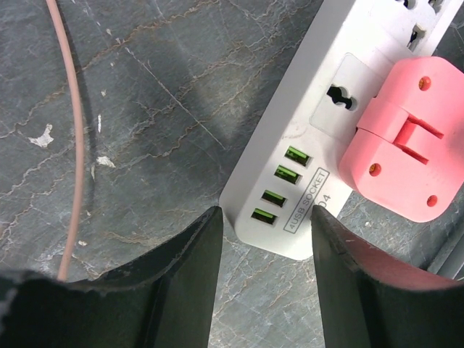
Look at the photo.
Operator: Suppose the plug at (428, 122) moved straight down the image without any sideways drift. Would it end up in the right half of the frame?
Robot: yes
Operator: If pixel rows were numbered from the bottom of the photo upward, which of the plug or the socket would sit on a higher-numbered row?
Robot: the socket
Operator: If you ran np.fliplr on the photo, which side would the plug appear on, left or right?
Robot: left
